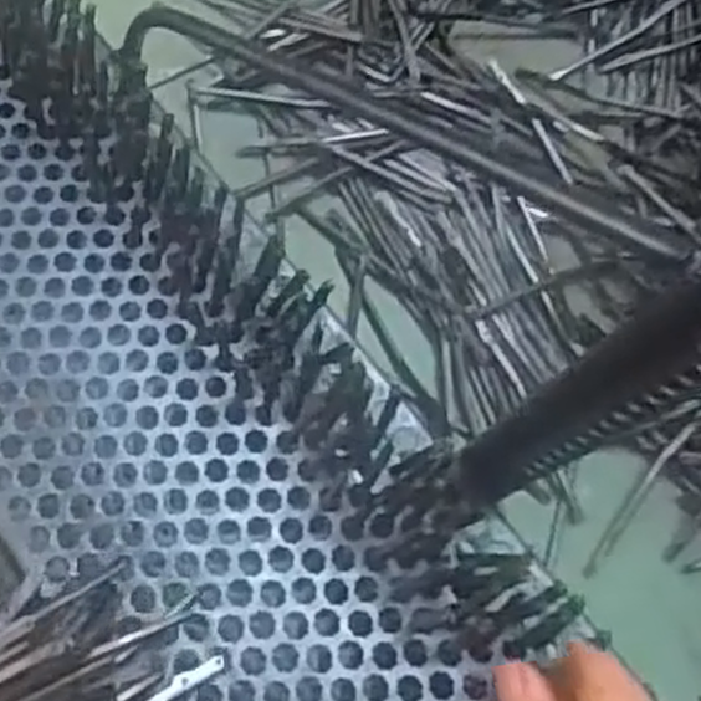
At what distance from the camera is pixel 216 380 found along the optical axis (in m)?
0.358

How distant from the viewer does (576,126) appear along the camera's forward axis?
0.521 m

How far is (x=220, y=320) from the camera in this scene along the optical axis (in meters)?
0.365

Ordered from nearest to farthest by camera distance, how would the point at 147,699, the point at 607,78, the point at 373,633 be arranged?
the point at 147,699 → the point at 373,633 → the point at 607,78

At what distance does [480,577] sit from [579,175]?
239mm

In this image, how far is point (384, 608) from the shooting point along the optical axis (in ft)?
1.131

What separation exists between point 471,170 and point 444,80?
54 mm

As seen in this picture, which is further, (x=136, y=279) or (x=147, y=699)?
(x=136, y=279)

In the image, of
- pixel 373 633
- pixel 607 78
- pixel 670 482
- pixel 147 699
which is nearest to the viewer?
pixel 147 699

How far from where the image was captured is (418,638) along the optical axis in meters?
0.344

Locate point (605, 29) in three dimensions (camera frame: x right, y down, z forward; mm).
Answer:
(135, -172, 543)

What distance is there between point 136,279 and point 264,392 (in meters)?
0.063

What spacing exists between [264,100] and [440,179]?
0.095 meters

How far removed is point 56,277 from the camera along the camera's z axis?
358mm

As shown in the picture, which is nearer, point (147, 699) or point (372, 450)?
point (147, 699)

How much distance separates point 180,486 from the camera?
34.3 centimetres

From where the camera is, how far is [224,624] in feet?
1.086

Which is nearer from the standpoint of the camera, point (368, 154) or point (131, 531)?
point (131, 531)

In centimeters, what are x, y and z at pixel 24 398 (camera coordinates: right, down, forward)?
(-11.4, 1.7, 34.1)

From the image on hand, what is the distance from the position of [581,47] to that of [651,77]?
1.51 inches

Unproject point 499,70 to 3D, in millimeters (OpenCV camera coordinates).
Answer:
(77, -148, 527)

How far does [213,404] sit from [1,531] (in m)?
0.083

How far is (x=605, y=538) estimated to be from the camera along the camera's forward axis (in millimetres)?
457
